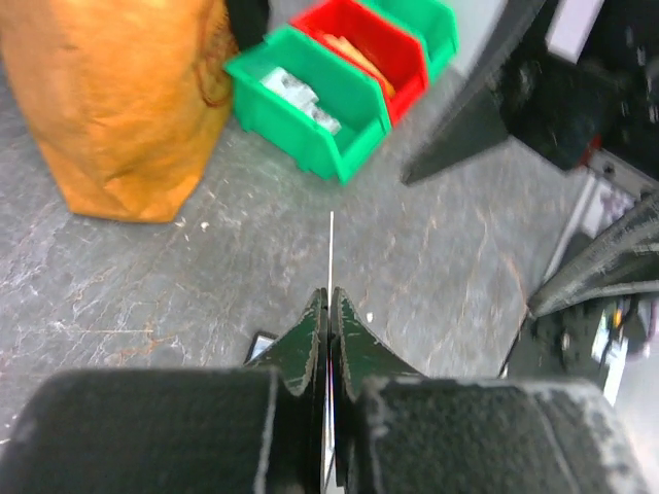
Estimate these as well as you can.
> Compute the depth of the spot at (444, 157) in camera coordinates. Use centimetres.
Maybe 20.2 cm.
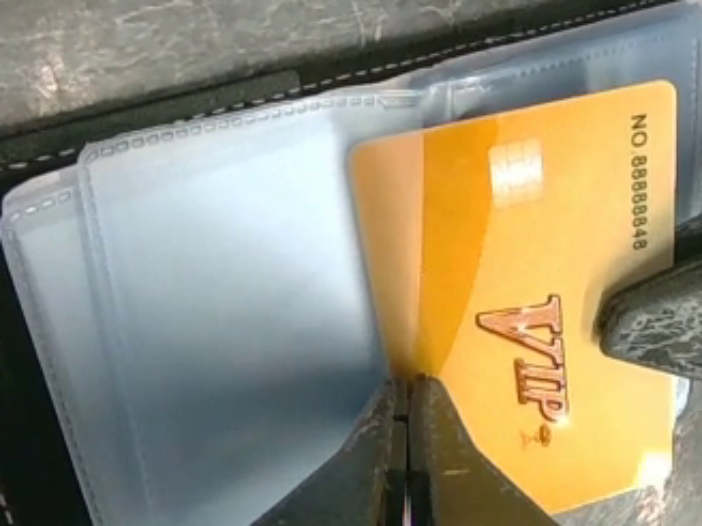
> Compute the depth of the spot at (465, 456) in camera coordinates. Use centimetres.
Maybe 10.6 cm.
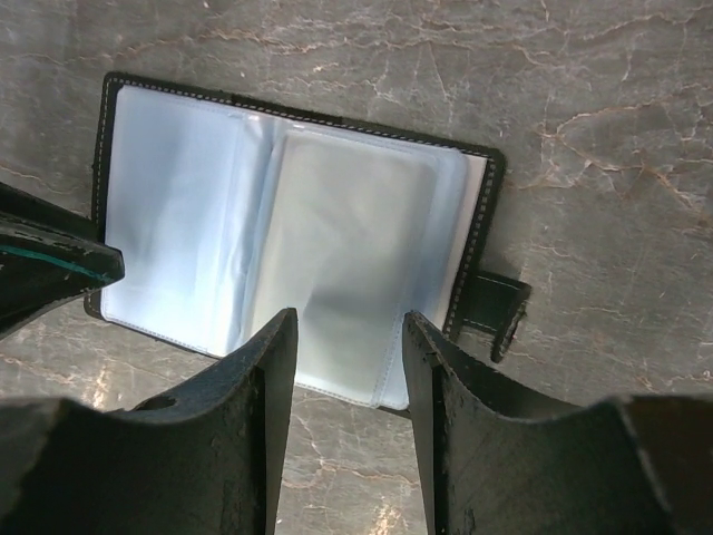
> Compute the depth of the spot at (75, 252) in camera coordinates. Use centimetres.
Maybe 15.1 cm.
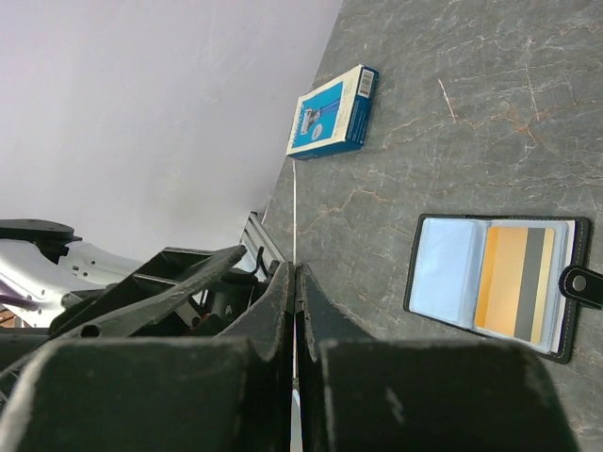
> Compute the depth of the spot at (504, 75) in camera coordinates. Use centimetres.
Maybe 34.3 cm.
